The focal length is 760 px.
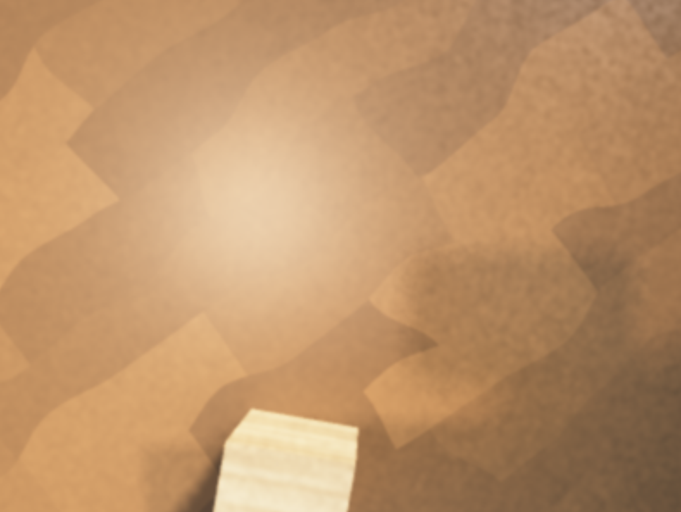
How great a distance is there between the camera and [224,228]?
0.649 ft

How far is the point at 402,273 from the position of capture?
0.196 metres

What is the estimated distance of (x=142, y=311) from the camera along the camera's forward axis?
7.82 inches

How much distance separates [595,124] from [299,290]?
8.7cm

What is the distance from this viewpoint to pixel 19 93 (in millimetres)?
200

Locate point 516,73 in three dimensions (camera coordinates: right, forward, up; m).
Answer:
(0.045, 0.195, 0.046)

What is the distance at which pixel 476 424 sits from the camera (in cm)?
19.5

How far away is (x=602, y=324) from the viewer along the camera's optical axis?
0.636ft

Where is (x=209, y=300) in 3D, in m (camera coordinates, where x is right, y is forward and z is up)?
(-0.034, 0.198, -0.012)

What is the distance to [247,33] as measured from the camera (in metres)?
0.198

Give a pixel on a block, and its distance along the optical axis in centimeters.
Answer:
(285, 488), 16.2 centimeters

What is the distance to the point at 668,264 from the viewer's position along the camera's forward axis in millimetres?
193
